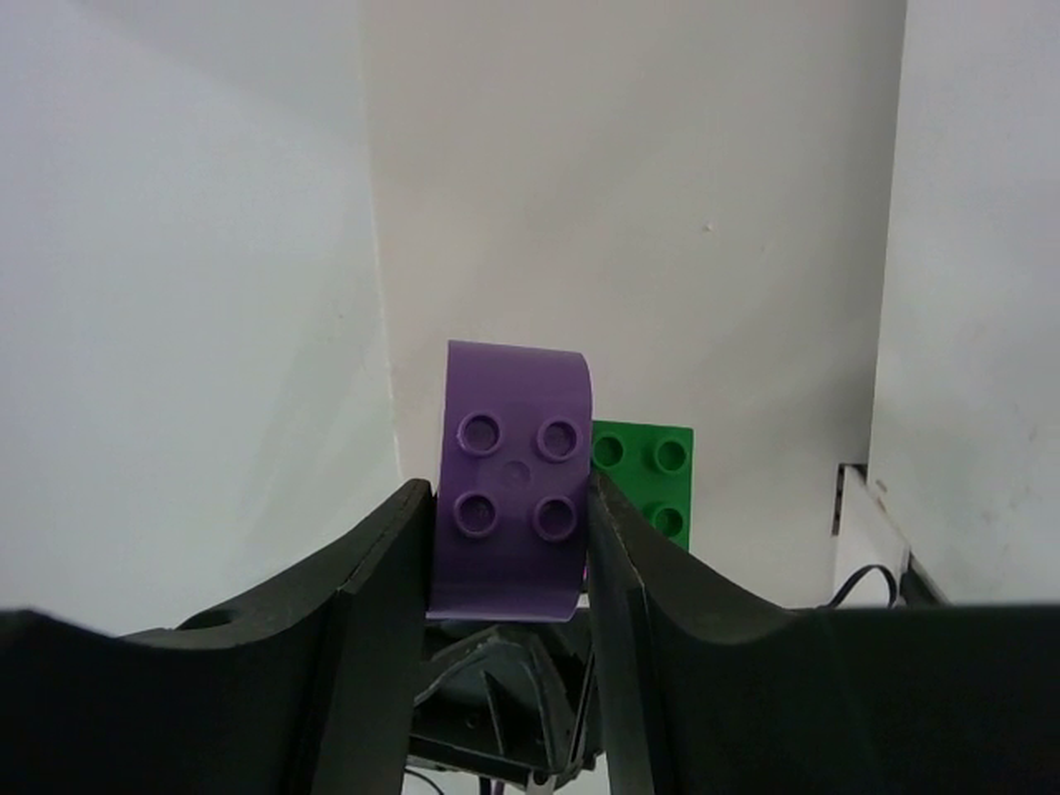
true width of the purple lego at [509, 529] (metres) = 0.03
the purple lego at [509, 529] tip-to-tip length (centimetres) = 6
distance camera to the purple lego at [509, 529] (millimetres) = 127
